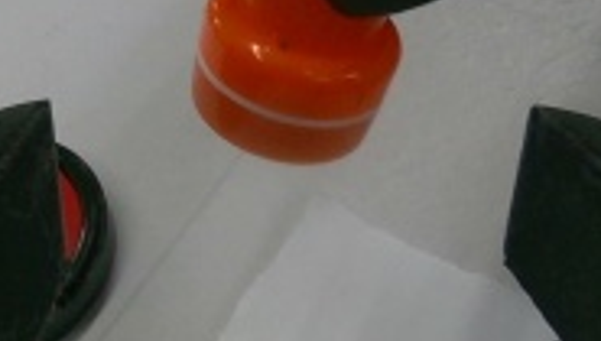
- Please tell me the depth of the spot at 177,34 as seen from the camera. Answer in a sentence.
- The spot at 177,34 has a depth from the camera of 24.4cm.
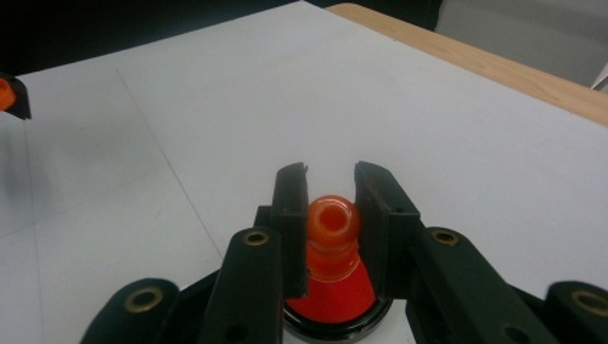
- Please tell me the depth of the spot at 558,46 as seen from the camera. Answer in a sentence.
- The spot at 558,46 has a depth from the camera of 120.9cm.
